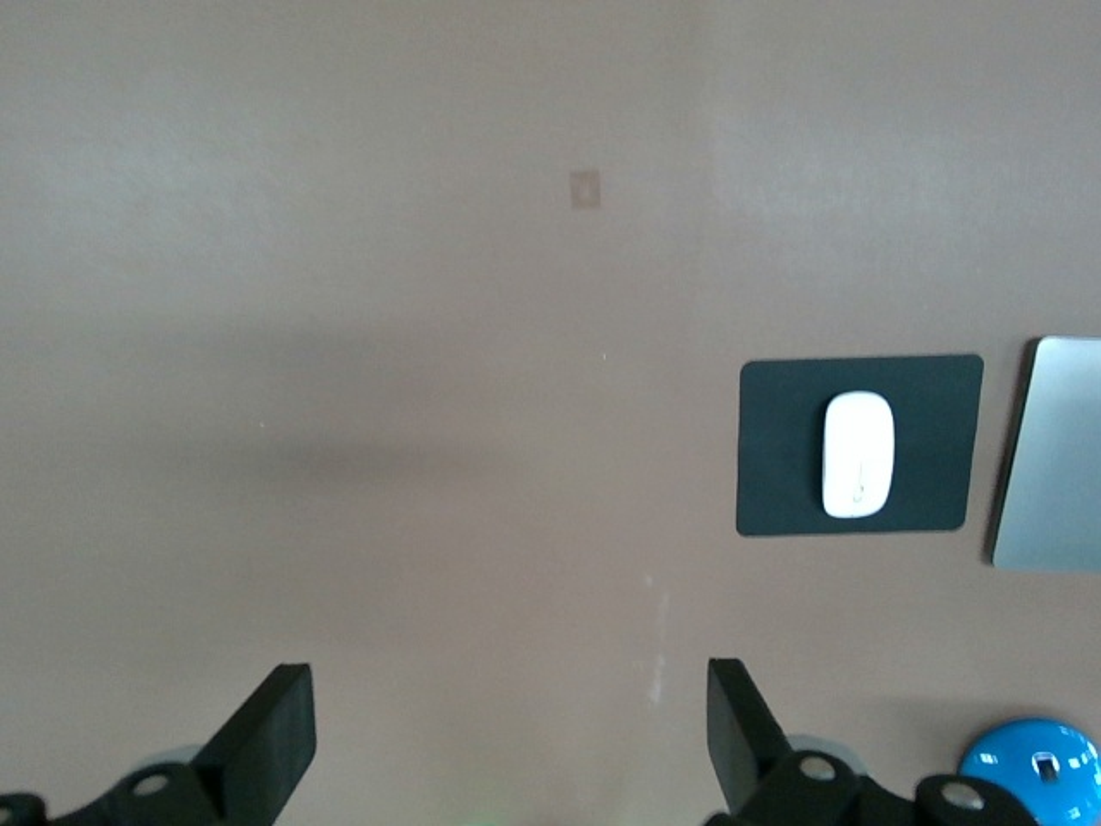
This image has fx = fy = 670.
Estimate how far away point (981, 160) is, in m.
0.520
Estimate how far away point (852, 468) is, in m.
0.569
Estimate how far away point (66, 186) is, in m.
0.542
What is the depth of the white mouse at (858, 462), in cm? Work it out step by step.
Real span ~ 11.1 cm
Opposite edges: (858, 391), (858, 517)
Apparent span = 517 - 391 = 126 px
Distance = focal length * real span / apparent span = 670 * 11.1 / 126 = 59.0 cm
